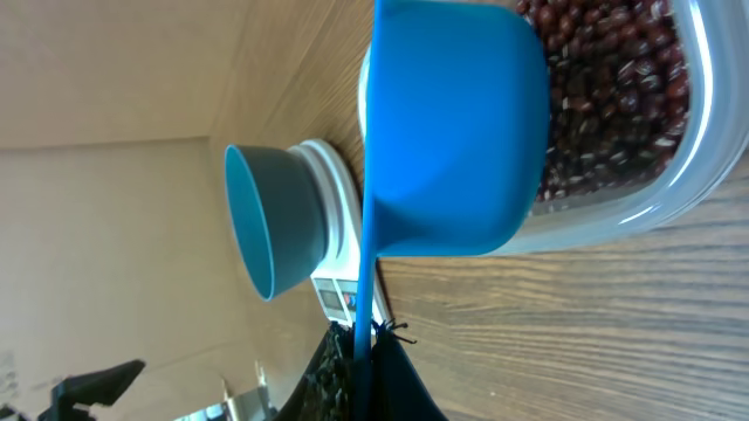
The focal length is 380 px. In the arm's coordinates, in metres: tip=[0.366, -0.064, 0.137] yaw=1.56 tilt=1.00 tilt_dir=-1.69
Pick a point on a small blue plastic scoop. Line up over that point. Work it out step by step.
Small blue plastic scoop: at (459, 89)
Going straight down, the gripper lands at: (646, 228)
Error right in the picture ≈ -0.011 m
Error up in the picture ≈ 0.061 m
Picture right, in the arm's axes = (cos(yaw), sin(yaw)) = (cos(1.56), sin(1.56)) = (0.011, 1.000)
Picture up, in the arm's axes = (-sin(yaw), cos(yaw)) = (-1.000, 0.011)
Move = error right × picture right + error up × picture up = -0.011 × (0.011, 1.000) + 0.061 × (-1.000, 0.011) = (-0.061, -0.010) m
New position = tip + move = (0.366, -0.064) + (-0.061, -0.010) = (0.305, -0.074) m
Length of the move = √((-0.061)² + (-0.010)²) = 0.062 m
Lined up to begin with (within 0.02 m)? 0.062 ≥ 0.02, so no
